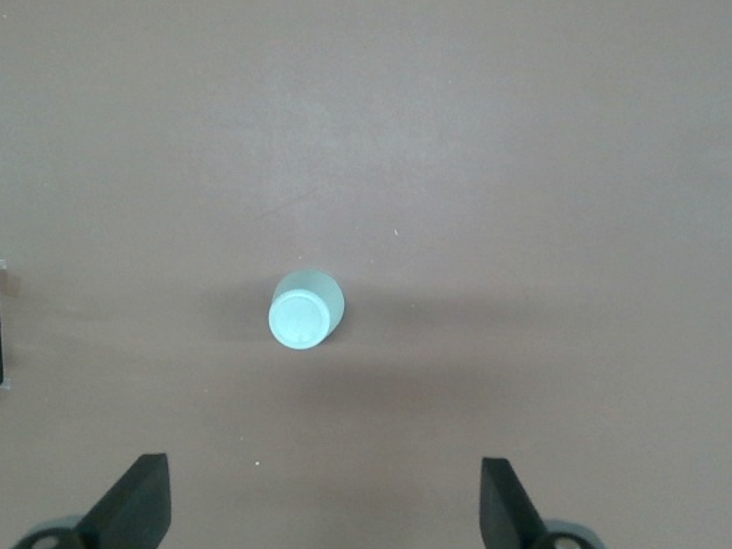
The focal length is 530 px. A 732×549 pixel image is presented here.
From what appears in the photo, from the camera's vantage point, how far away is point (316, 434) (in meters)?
0.585

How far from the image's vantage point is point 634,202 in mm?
552

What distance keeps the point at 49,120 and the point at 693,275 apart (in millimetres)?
696

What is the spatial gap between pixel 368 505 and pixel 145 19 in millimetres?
570

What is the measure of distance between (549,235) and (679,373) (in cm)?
21.3

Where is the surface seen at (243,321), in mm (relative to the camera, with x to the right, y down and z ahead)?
(-132, 51, 569)

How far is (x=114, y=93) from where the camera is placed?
0.539 metres

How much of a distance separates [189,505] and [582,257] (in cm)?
51.6

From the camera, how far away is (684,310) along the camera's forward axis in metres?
0.566

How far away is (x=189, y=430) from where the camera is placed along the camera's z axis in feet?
1.919

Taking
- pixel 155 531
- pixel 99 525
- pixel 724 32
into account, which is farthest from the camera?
pixel 724 32

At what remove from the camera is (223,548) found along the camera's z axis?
603 mm

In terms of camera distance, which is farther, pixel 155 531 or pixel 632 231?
pixel 632 231

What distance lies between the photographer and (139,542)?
13.0 cm

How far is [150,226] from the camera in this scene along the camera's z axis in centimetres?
55.7

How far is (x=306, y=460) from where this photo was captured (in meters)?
0.589

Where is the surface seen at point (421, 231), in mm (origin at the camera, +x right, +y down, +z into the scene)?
(58, -45, 556)

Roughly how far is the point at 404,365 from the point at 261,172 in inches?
10.04

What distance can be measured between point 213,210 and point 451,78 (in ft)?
0.919

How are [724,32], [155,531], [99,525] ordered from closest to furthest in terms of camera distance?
[99,525] → [155,531] → [724,32]

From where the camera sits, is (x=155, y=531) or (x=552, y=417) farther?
(x=552, y=417)

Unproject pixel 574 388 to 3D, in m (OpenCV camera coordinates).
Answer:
(0.228, 0.125, 0.577)

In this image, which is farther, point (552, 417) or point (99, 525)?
point (552, 417)
